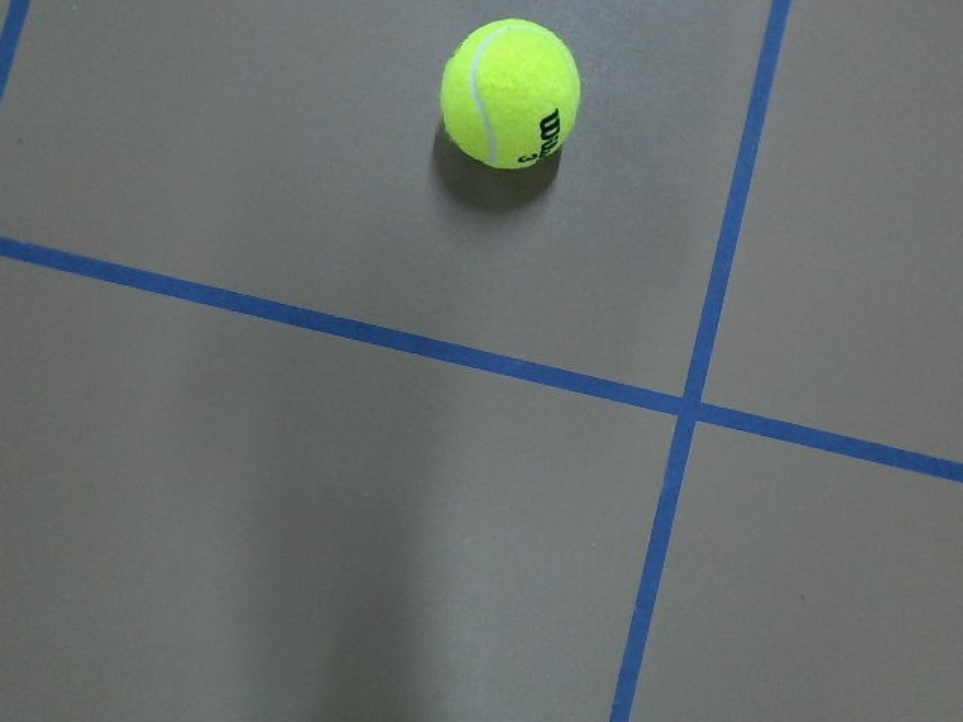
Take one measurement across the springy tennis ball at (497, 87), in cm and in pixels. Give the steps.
Real size ≈ 6.6 cm
Endpoints: (447, 62), (572, 124)
Size in the image = √((572 - 447)² + (124 - 62)²) = 140 px
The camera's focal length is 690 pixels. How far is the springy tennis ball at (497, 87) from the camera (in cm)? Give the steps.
Distance = focal length × real size / size in the image = 690 × 6.6 / 140 = 32.5 cm
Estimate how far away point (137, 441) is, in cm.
36.4
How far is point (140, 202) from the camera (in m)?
0.369
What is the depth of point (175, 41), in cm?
37.3
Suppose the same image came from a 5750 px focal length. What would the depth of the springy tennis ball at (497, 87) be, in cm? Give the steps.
Distance = focal length × real size / size in the image = 5750 × 6.6 / 140 = 271.1 cm
